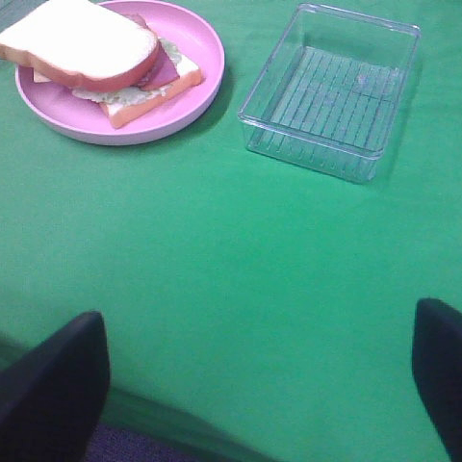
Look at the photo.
- What's the along-axis gap between the gripper tips and the white bread slice @ (76, 42)?
- 39.0 cm
- Lining up with the white bread slice @ (76, 42) — what's the left/right and up/down move for the gripper?
- left 15.9 cm, then up 6.0 cm
